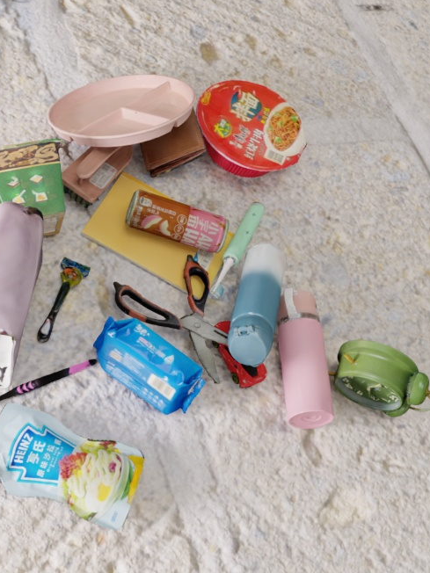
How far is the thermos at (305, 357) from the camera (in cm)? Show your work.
Edges: (297, 289), (310, 428)
Actual size across the line of sight ≈ 20.0 cm
Size in pixels = √((310 − 297)² + (428 − 289)²) = 140 px
Focal length ≈ 810 px
Distance = focal length × actual size ÷ size in pixels = 810 × 20.0 ÷ 140 = 115.7 cm
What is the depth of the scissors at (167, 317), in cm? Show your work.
Edges: (114, 298), (219, 380)
Actual size across the line of sight ≈ 18.8 cm
Size in pixels = √((219 − 114)² + (380 − 298)²) = 133 px
Distance = focal length × actual size ÷ size in pixels = 810 × 18.8 ÷ 133 = 114.5 cm
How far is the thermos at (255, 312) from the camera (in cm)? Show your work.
Edges: (270, 243), (244, 364)
Actual size across the line of sight ≈ 17.6 cm
Size in pixels = √((270 − 244)² + (364 − 243)²) = 124 px
Distance = focal length × actual size ÷ size in pixels = 810 × 17.6 ÷ 124 = 115.0 cm
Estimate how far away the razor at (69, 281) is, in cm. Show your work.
Edges: (72, 259), (43, 342)
Actual size across the line of sight ≈ 12.1 cm
Size in pixels = √((72 − 43)² + (342 − 259)²) = 88 px
Distance = focal length × actual size ÷ size in pixels = 810 × 12.1 ÷ 88 = 111.4 cm
